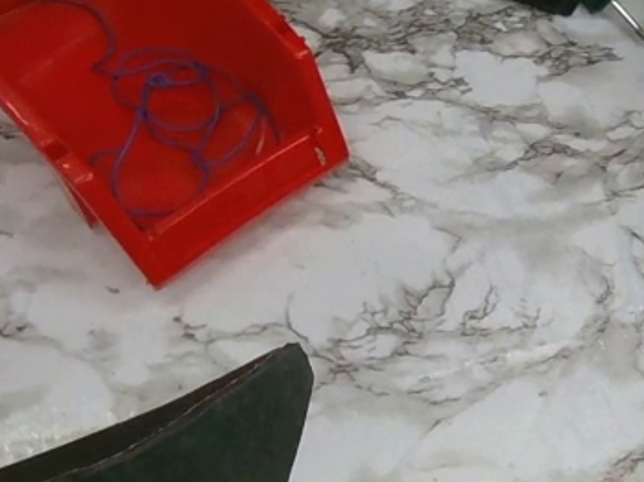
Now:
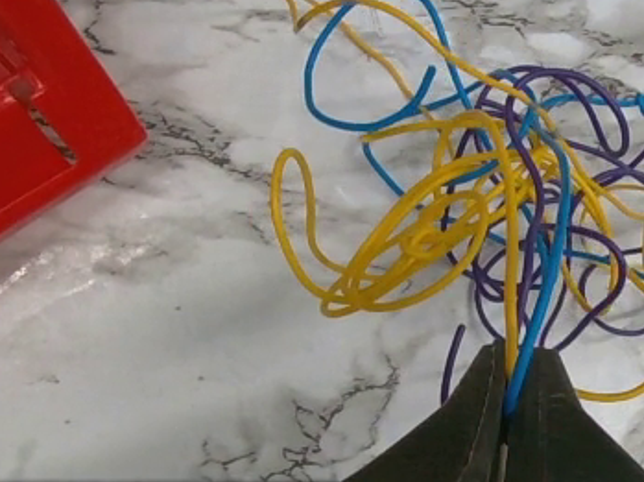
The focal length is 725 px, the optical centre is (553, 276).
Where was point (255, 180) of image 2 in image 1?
[387, 188]
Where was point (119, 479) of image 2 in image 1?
[327, 314]
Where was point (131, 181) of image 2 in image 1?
[335, 186]
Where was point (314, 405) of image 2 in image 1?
[414, 291]
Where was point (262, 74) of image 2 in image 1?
[390, 143]
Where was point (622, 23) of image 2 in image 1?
[568, 117]
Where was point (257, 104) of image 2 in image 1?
[387, 155]
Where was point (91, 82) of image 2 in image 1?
[335, 129]
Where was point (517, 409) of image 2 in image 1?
on the gripper
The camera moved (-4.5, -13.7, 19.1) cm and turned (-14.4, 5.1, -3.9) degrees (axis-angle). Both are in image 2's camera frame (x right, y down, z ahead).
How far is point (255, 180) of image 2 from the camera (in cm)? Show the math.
Same point in image 1: (387, 188)
Lens distortion: small
Corrected for the turn = (387, 188) rotated by (14.4, -5.1, 3.9) degrees = (317, -27)
Shift in y = -27 - 180 = -207 px
Pixels from centre = -27 - 276 = -303 px
Depth = (focal length × move down - pixels from centre × move ahead) / shift = (725 × (-13.7) - (-303) × 19.1) / (-207) = (-9932.5 - (-5787.3)) / (-207) = -4145.2 / (-207) = 20.0 cm
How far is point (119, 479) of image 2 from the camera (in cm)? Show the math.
Same point in image 1: (327, 314)
Lens distortion: small
Corrected for the turn = (327, 314) rotated by (14.4, -5.1, 3.9) degrees = (252, 109)
Shift in y = 109 - 479 = -370 px
Pixels from centre = 109 - 276 = -167 px
Depth = (focal length × move down - pixels from centre × move ahead) / shift = (725 × (-13.7) - (-167) × 19.1) / (-370) = (-9932.5 - (-3189.7)) / (-370) = -6742.8 / (-370) = 18.2 cm
